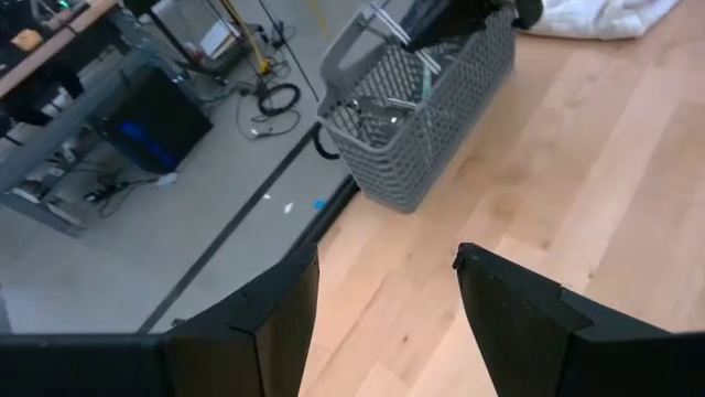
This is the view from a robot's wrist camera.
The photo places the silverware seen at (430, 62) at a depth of 42.8 centimetres.
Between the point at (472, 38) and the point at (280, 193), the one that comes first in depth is the point at (472, 38).
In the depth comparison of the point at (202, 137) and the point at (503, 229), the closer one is the point at (503, 229).
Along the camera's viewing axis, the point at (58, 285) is 203.2 centimetres out.
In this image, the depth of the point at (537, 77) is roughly 52.1 centimetres.
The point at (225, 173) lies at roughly 204.1 centimetres from the camera.
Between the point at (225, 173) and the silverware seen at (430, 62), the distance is 181.7 centimetres.
